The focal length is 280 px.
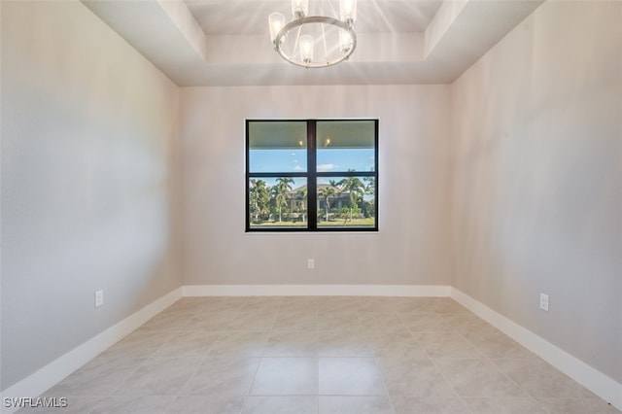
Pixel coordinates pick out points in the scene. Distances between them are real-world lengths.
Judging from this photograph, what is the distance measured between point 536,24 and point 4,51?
3480mm

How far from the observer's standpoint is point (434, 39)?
258cm

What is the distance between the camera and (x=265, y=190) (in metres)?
3.58

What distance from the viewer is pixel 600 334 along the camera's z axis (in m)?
1.66

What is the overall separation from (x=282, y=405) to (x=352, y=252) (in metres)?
2.08

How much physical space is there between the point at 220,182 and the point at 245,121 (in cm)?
82

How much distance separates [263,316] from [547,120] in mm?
2936

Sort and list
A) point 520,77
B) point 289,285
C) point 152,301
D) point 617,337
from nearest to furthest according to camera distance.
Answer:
1. point 617,337
2. point 520,77
3. point 152,301
4. point 289,285

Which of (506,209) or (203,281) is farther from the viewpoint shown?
(203,281)

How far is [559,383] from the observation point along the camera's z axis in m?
1.76

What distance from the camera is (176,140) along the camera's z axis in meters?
3.37

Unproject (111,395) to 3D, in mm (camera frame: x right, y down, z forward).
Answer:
(-1210, 1139, 1672)

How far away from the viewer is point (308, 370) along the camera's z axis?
1.89 metres

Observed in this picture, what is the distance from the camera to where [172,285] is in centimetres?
326

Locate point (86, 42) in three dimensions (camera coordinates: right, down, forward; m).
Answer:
(-1.66, -1.21, 2.03)

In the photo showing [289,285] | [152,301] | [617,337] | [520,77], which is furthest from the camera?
[289,285]

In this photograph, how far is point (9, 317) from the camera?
4.99ft

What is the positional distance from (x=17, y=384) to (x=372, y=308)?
2.76 metres

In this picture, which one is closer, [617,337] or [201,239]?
[617,337]

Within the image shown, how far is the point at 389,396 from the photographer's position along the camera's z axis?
1.64 m

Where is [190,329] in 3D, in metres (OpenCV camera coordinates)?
(-1.11, 1.13, 2.54)

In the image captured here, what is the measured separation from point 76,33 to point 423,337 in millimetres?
3543
